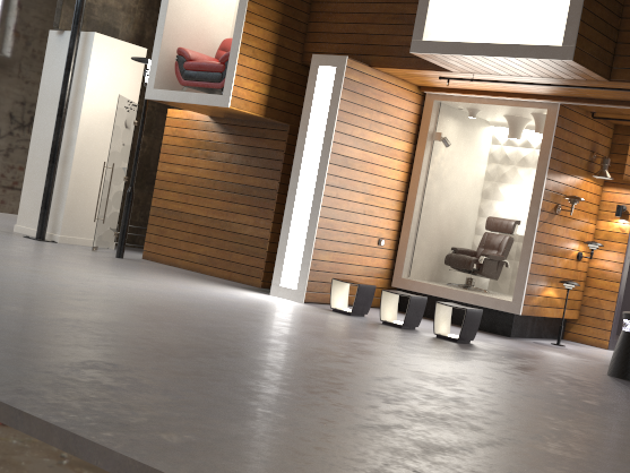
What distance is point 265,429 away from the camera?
4.97m

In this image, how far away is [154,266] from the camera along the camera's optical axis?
1406 centimetres

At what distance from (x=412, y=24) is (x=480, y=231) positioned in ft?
12.3

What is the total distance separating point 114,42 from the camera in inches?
612

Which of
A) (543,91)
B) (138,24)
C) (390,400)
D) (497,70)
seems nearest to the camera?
(390,400)

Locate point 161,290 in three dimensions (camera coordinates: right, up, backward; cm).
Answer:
(-166, -58, -1094)

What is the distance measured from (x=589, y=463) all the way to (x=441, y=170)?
8.74 meters

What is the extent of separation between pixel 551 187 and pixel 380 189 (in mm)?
2231

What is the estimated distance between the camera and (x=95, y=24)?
16.1 meters

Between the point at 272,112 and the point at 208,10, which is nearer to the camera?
the point at 272,112

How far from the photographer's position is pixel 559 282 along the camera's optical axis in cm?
1273

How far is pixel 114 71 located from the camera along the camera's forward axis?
15613mm

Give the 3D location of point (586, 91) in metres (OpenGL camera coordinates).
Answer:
(3.14, 1.68, -11.45)

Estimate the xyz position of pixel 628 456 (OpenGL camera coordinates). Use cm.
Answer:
(187, -132, -588)

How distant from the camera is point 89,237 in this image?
15.7 m

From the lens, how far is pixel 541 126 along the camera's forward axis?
1298 cm

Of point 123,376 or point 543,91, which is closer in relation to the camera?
point 123,376

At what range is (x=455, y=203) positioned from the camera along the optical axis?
14.3 m

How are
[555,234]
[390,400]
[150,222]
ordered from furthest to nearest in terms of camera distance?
[150,222], [555,234], [390,400]

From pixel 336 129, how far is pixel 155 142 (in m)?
5.85

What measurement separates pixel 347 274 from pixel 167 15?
4.21 metres

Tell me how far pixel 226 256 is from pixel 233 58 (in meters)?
2.85

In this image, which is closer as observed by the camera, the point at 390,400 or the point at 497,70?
the point at 390,400
